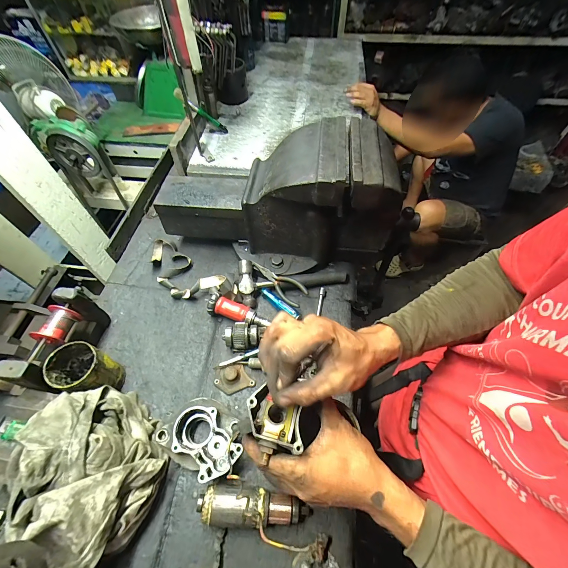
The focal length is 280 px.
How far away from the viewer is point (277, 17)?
134.7 cm

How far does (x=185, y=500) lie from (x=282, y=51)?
6.001ft

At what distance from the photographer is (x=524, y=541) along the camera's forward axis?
0.229 meters

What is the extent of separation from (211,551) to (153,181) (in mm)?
861

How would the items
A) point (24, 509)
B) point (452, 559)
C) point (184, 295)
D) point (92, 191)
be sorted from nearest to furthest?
point (452, 559) < point (24, 509) < point (184, 295) < point (92, 191)

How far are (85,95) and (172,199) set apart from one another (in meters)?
1.282

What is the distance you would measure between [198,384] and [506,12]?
2.588m

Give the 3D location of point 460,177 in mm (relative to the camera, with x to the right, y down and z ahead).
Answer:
(841, -504, 1315)

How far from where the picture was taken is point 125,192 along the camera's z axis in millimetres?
965

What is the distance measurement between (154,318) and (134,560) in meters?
0.394

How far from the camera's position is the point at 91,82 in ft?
4.302

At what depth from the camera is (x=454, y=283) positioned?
35.2 cm

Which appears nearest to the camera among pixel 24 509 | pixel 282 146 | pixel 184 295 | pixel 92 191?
pixel 24 509

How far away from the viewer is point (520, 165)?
1.816 meters

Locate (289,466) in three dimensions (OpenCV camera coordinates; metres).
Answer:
(0.006, 0.190, 0.285)

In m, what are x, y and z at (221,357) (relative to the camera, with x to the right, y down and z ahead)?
(-0.129, 0.152, 0.565)

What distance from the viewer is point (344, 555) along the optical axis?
0.402 m

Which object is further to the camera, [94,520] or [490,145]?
[490,145]

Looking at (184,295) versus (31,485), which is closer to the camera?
(31,485)

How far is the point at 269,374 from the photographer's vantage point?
0.298 meters

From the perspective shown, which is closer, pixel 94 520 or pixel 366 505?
pixel 366 505

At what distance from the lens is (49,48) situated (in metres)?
1.204

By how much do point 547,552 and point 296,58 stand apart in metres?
1.789
